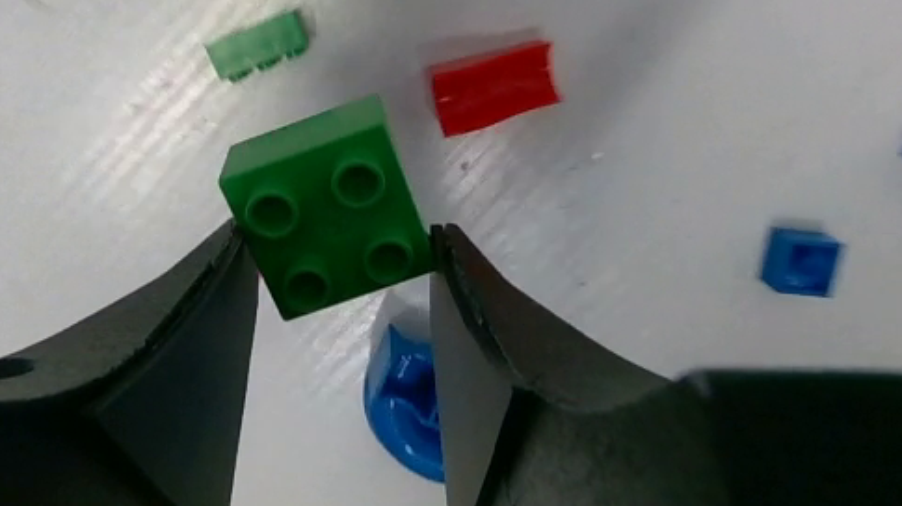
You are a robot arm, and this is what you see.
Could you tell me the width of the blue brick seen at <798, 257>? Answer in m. 0.019 metres
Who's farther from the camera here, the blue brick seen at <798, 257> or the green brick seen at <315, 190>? the blue brick
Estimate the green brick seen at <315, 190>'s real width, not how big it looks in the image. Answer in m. 0.030 metres
